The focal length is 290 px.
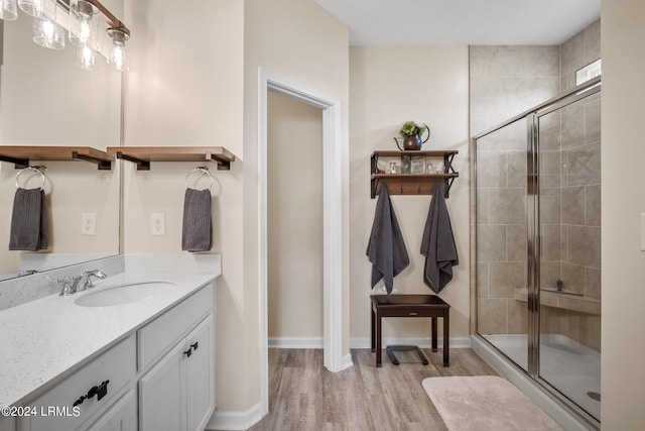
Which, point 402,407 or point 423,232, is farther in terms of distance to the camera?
point 423,232

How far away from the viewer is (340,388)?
6.88ft

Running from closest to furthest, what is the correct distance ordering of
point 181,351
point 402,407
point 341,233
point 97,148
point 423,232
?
point 181,351, point 97,148, point 402,407, point 341,233, point 423,232

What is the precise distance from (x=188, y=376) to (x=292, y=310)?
1448mm

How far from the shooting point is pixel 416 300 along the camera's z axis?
98.6 inches

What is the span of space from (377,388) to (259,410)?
33.1 inches

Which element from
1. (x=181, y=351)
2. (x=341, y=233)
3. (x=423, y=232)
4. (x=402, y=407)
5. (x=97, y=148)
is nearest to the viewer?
(x=181, y=351)

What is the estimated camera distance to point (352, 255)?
2.77 meters

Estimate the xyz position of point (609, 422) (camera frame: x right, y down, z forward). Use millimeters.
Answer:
(1177, 848, 1209)

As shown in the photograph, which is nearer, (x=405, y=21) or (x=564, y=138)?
(x=564, y=138)

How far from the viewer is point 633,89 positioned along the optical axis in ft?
3.62

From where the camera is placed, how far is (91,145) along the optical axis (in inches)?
60.1

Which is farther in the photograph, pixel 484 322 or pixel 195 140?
pixel 484 322

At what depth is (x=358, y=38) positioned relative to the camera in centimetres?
265

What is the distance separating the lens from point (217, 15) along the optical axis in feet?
5.62

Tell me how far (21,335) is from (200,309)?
0.68m

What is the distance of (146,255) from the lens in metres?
1.73

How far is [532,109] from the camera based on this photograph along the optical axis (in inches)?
82.2

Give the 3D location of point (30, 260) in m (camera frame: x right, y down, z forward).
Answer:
(-1.21, 0.19, 1.22)

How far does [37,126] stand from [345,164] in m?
1.79

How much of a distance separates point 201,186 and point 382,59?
210cm

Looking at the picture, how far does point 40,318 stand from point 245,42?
164 cm

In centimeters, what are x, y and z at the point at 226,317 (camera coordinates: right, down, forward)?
(-56, 59, 172)
